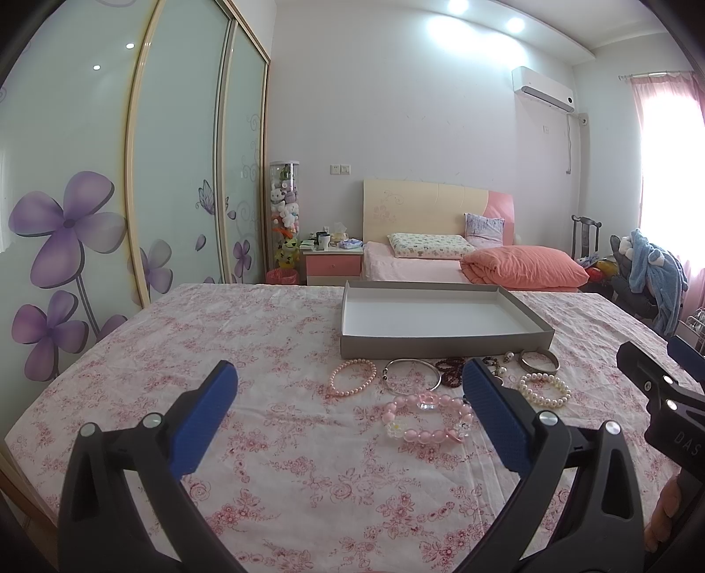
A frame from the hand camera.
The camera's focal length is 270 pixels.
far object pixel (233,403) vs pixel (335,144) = Pixel (335,144).
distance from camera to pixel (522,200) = 2.29 m.
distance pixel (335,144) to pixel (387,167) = 0.50 m.
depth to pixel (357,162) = 2.19 m.
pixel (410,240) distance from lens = 2.07 m.
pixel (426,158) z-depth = 2.18 m.
